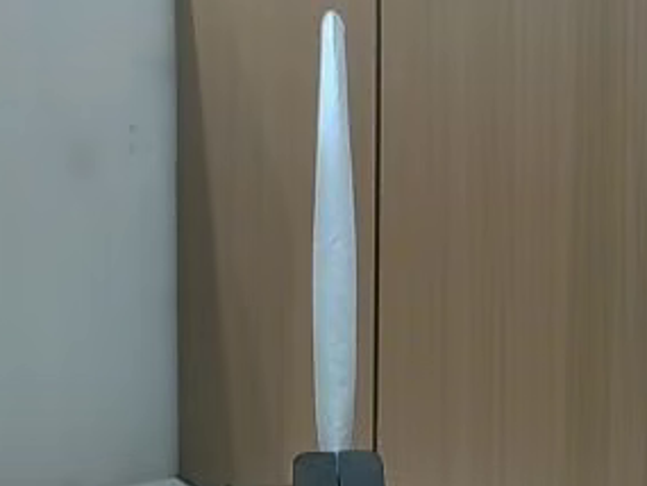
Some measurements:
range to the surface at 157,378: 36.9 inches.
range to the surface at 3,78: 32.3 inches.
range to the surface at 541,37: 20.5 inches.
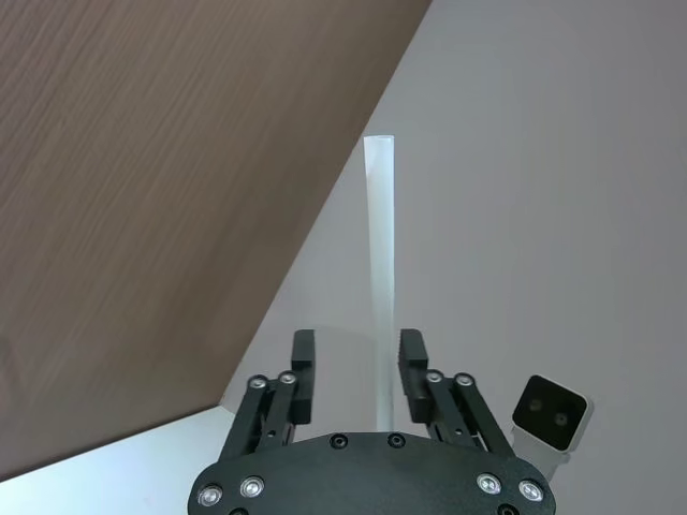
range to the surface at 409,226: 30.7 inches.
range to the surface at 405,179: 31.2 inches.
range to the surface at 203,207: 19.3 inches.
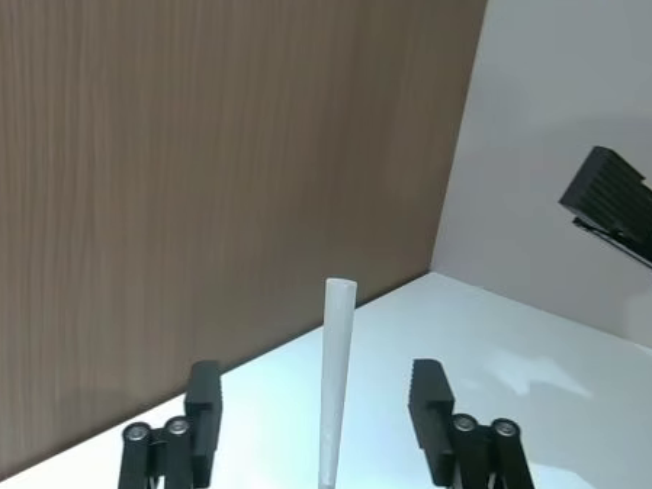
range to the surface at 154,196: 15.1 inches.
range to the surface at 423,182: 28.9 inches.
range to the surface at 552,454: 18.7 inches.
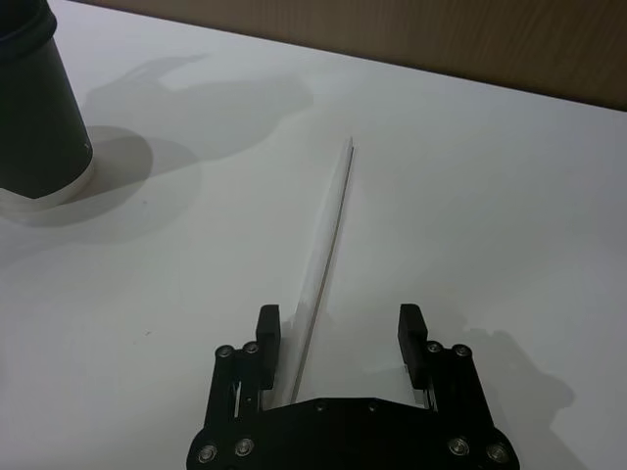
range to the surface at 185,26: 15.1 inches.
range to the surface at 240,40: 14.4 inches.
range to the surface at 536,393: 6.7 inches.
